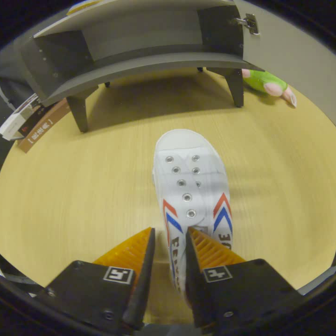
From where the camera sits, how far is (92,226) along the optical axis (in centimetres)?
16.7

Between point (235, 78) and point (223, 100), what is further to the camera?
point (223, 100)

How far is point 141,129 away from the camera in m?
0.271

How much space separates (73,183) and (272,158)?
32.4cm

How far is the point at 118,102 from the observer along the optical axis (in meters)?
0.348

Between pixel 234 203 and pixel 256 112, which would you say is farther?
pixel 256 112

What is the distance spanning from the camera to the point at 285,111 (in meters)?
0.287

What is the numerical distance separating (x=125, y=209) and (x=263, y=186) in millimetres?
186

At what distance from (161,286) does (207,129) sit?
0.273 meters

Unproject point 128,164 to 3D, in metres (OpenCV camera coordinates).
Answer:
(-0.059, -0.007, 0.225)

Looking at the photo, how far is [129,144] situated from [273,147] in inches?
9.99

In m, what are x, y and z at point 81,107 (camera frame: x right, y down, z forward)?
(-0.171, -0.141, 0.248)

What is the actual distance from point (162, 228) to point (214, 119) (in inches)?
9.33

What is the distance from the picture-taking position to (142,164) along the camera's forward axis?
0.222 m

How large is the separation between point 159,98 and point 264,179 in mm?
302

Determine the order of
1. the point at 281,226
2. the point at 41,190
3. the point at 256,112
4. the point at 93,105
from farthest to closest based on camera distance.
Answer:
the point at 93,105, the point at 256,112, the point at 41,190, the point at 281,226

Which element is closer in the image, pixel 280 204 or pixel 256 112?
pixel 280 204

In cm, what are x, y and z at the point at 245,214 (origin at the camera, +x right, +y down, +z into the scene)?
(9.4, 6.3, 16.0)

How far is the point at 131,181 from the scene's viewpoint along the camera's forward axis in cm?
20.6

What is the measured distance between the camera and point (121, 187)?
0.659 ft

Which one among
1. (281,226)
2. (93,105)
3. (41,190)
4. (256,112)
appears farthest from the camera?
(93,105)

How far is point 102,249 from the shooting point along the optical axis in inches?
5.82

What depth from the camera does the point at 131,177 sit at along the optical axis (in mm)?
210
